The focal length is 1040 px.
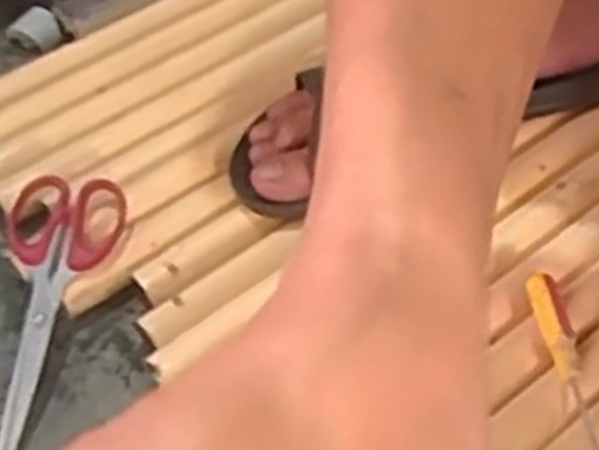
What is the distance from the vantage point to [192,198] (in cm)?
63.6

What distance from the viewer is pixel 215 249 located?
0.610 metres

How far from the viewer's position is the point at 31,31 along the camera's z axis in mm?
766

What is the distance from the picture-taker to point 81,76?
712mm

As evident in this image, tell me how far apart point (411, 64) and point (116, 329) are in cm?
41.5

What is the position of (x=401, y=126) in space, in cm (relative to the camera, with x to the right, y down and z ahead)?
(2.1, -2.0, 21.3)

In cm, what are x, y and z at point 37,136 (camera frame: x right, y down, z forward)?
(-16.0, -5.6, 68.1)

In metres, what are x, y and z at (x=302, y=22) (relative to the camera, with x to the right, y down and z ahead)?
(0.004, -0.140, 0.718)

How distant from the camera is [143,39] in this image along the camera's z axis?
0.734m

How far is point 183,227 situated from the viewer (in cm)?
62.3

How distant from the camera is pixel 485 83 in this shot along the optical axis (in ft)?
0.792

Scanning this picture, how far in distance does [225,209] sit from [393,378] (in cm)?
45.6

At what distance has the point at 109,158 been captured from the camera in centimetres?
66.5

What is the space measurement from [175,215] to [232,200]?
0.111ft

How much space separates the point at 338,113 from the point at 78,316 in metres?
0.410

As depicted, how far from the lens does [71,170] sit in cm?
66.2
